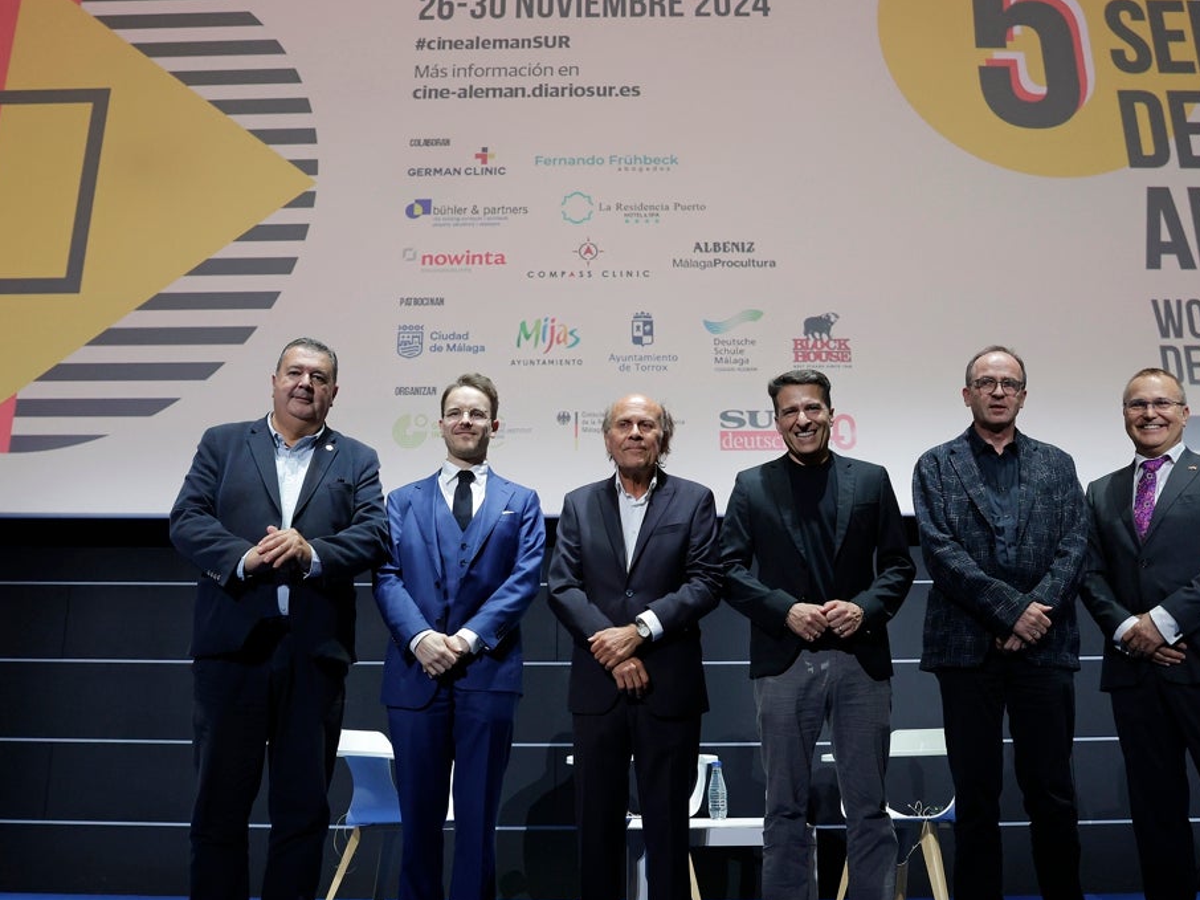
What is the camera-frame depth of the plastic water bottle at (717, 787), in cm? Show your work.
Edges: (717, 756), (716, 819)
Physical span parallel to the image plane ≈ 23.3 cm
Apparent span = √((717 − 716)² + (819 − 756)²) = 63 px
Focal length ≈ 1110 px
Distance = focal length × physical span / apparent span = 1110 × 23.3 / 63 = 410.5 cm
